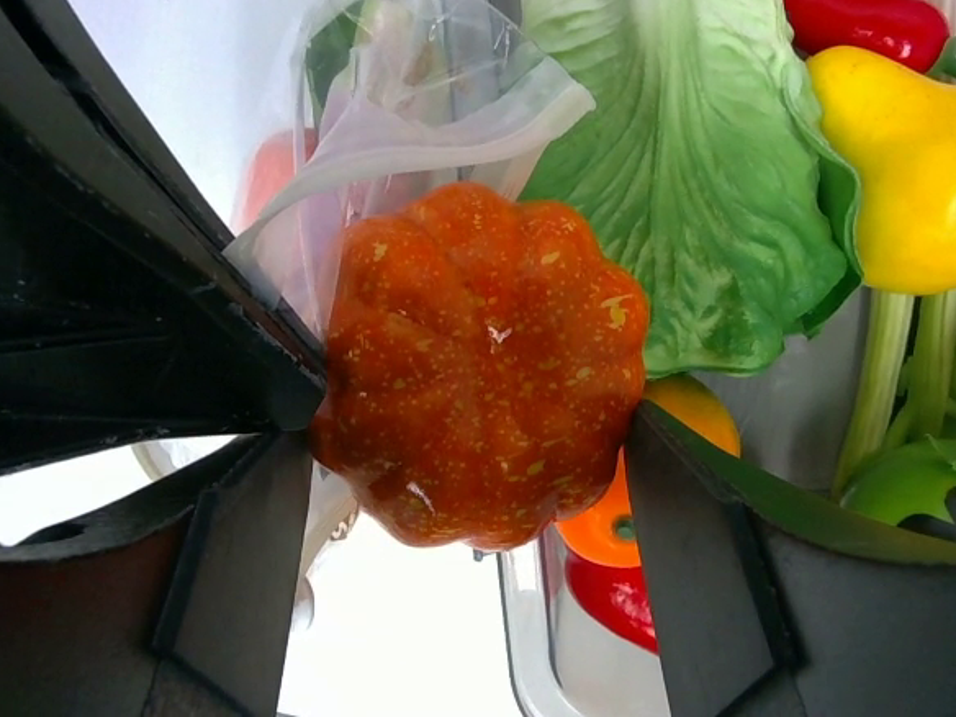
**Distance the end effector must still advance to draw even with the red chili at 837,9?**
14.4 cm forward.

**The red chili at 837,9 sideways from the fingers: how far?**
12.6 cm right to line up with the red chili at 837,9.

